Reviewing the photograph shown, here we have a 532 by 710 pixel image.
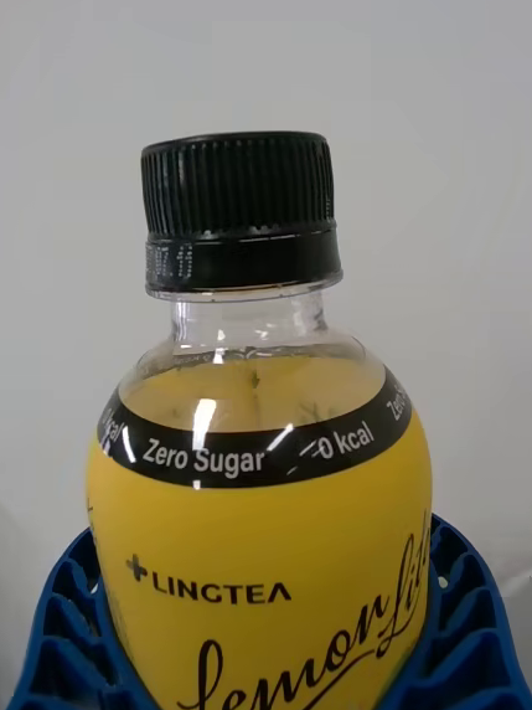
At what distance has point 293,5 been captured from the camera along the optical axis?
305mm

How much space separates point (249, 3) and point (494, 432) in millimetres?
315

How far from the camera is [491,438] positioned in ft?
0.931

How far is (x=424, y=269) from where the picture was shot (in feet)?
0.943

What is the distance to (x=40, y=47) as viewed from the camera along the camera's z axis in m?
0.350

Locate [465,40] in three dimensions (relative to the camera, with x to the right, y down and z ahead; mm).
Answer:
(118, -186, 277)

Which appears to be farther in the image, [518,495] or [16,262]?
[16,262]

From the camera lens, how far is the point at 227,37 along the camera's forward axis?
0.319 m

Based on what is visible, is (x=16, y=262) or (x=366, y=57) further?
(x=16, y=262)

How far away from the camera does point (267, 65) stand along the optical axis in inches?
12.34

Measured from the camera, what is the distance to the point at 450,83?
0.280m

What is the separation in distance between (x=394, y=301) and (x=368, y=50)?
0.158 m

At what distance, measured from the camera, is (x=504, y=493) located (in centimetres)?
29.0

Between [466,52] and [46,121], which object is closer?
[466,52]

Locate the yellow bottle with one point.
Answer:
[261,524]

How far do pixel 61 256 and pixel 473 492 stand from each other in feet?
1.084

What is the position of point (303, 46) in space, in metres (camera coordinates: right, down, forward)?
(0.024, -0.199, 0.306)

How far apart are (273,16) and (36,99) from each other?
0.185 metres
